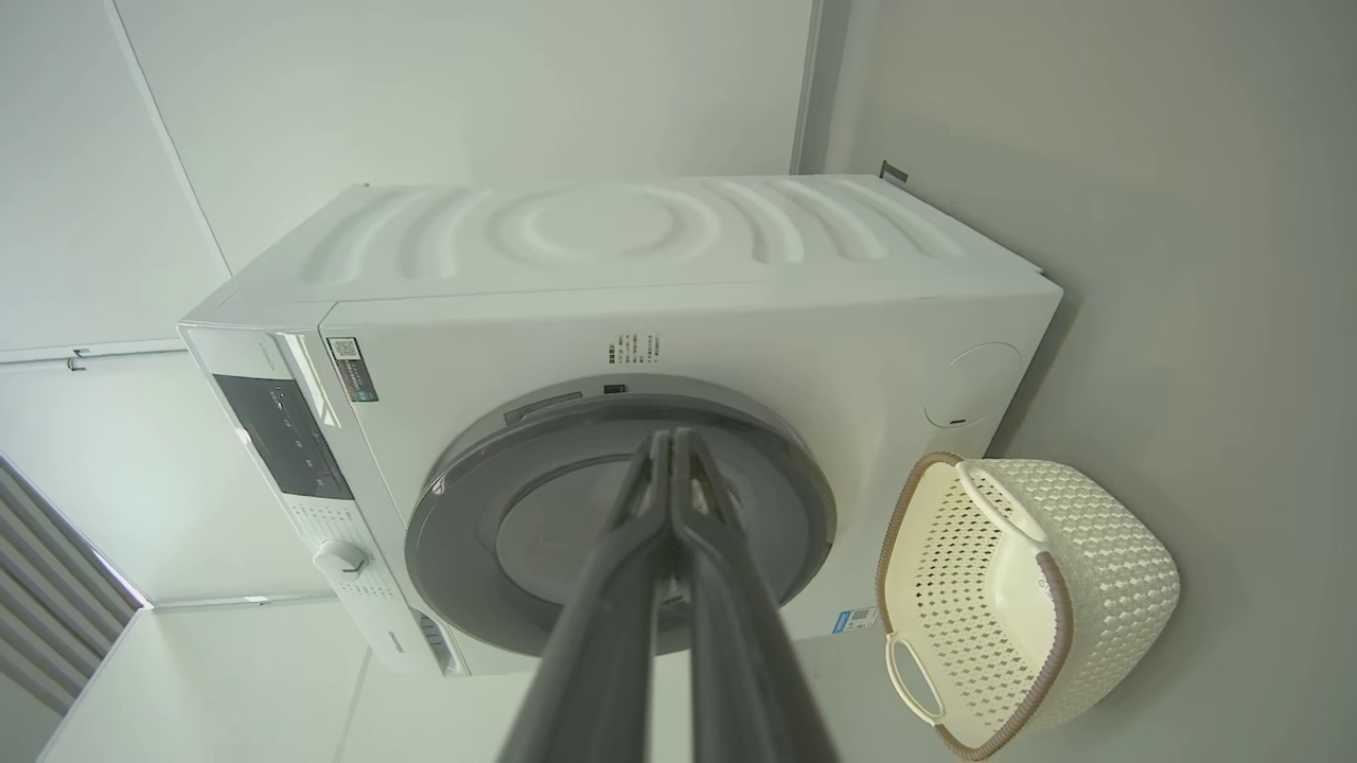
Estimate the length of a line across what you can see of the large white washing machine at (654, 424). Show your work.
Actual span ≈ 68.7 cm
Edges: (239, 435), (1001, 415)
Span in the image = sqrt((1001 - 239)^2 + (435 - 415)^2) = 762 px
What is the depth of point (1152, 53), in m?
0.344
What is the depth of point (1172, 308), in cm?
35.4
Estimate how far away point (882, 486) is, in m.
0.548
